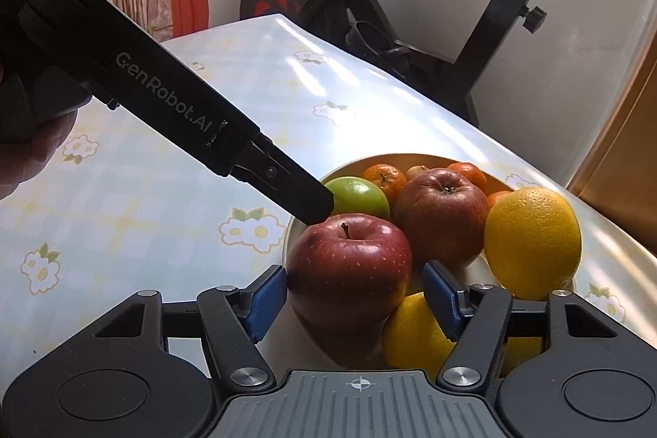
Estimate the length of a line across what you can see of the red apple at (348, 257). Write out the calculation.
Physical size ≈ 5.2 cm
Edges: (348, 214), (348, 332)
Size in the image = 332 - 214 = 118 px
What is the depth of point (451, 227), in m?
0.20
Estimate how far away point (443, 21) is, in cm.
98.1
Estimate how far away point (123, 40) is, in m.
0.07
